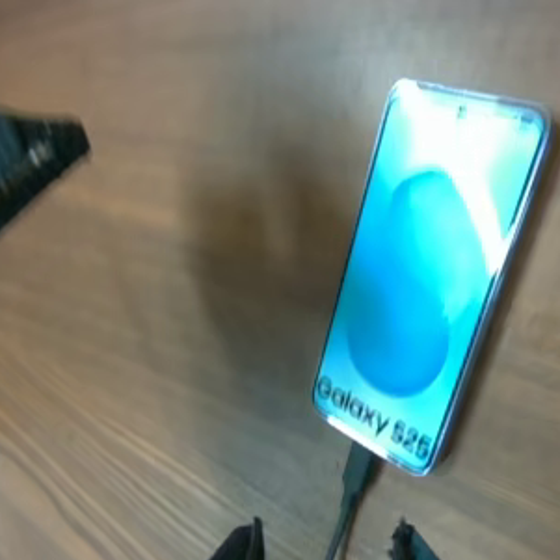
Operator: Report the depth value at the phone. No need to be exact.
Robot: The camera is 9 inches from the phone.
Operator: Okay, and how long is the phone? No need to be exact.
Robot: 6 inches or so.
